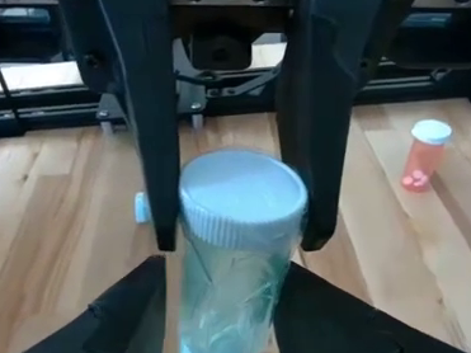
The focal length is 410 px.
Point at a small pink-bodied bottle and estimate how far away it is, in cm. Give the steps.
Position in the image: (431, 131)
Edge pixels: (410, 190), (435, 121)
Span in pixels = √((435 - 410)² + (190 - 121)²) = 73 px
Actual span ≈ 6.4 cm
Depth = focal length × actual span / span in pixels = 410 × 6.4 / 73 = 35.9 cm
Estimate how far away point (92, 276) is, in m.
0.339
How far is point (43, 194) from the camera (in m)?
0.421
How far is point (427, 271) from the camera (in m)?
0.310
